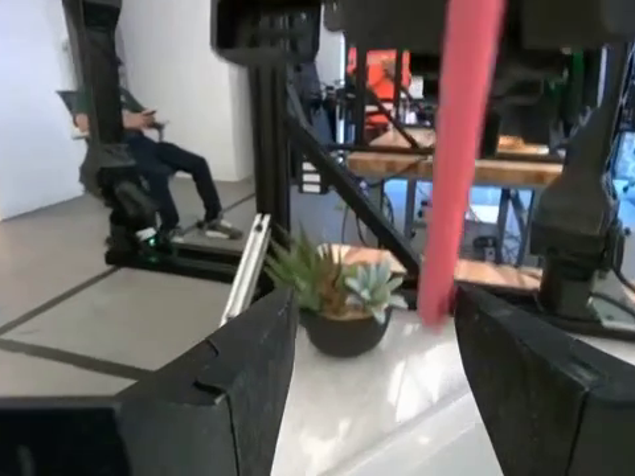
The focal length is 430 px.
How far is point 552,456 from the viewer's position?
0.065 m

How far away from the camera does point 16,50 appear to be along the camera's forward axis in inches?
136.02

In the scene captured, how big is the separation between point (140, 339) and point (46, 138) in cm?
261.1

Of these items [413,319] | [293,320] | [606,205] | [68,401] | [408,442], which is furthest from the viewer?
[413,319]

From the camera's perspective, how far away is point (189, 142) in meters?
4.088

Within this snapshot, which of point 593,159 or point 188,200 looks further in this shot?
point 188,200

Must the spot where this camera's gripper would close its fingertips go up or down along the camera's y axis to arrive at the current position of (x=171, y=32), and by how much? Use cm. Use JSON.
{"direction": "up", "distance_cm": 177.8}

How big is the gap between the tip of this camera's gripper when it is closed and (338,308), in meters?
0.303

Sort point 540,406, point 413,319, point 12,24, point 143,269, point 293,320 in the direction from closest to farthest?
point 540,406, point 293,320, point 413,319, point 143,269, point 12,24

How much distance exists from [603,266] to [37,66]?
4.288 metres

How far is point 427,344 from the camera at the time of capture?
460 millimetres

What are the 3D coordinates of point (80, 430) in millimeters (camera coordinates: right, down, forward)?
(-19, 16, 36)

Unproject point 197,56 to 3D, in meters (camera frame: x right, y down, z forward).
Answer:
(-1.024, -1.567, 3.769)

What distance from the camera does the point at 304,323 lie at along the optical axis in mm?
441

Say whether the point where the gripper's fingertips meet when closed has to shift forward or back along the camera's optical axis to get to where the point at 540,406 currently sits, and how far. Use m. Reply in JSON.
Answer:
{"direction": "back", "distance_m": 0.041}

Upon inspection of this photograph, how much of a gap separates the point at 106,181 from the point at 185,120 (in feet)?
11.956

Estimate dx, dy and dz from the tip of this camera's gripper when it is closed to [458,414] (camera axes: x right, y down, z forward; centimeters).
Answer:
(10.0, 12.9, 24.3)

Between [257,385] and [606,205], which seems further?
[606,205]

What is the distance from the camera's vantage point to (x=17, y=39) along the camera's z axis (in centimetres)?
345.0

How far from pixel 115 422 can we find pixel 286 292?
0.064 meters

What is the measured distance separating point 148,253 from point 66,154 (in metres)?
3.857

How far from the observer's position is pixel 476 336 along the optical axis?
0.090m

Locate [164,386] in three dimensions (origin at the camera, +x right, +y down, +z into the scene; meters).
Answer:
(-0.021, 0.021, 0.061)

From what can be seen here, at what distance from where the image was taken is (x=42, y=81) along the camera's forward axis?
3643 millimetres

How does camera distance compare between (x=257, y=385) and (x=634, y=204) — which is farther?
(x=634, y=204)

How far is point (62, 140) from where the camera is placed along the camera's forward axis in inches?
151.80
